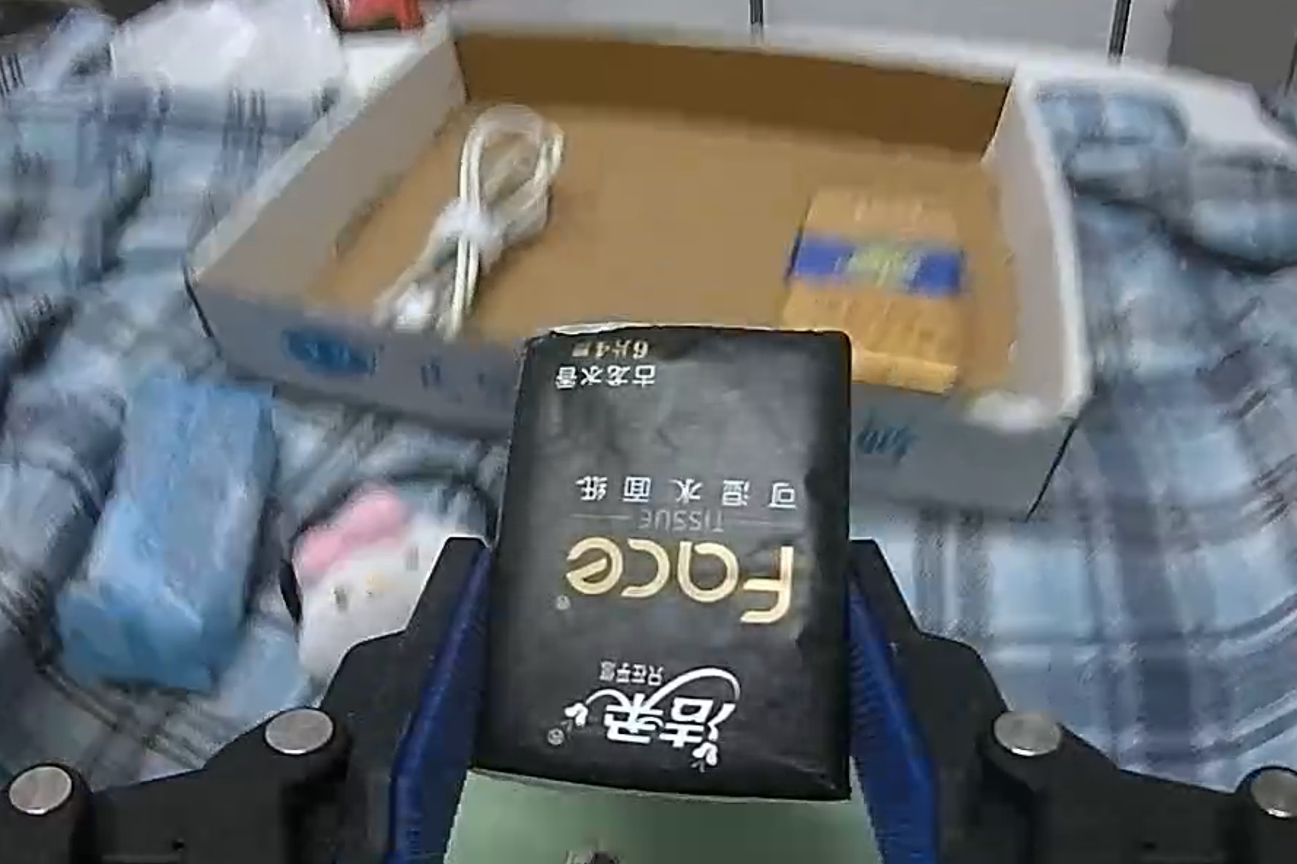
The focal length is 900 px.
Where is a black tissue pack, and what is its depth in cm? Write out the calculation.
Location: (673, 513)
Endpoints: (494, 555), (845, 566)
Size in the image = √((845 − 494)² + (566 − 555)²) = 351 px
Actual size ≈ 4.4 cm
Distance = focal length × actual size / size in the image = 900 × 4.4 / 351 = 11.3 cm
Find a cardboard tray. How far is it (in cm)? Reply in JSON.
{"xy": [698, 149], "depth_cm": 34.7}
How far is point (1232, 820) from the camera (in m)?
0.062
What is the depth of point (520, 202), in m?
0.296
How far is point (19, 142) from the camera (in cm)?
28.4
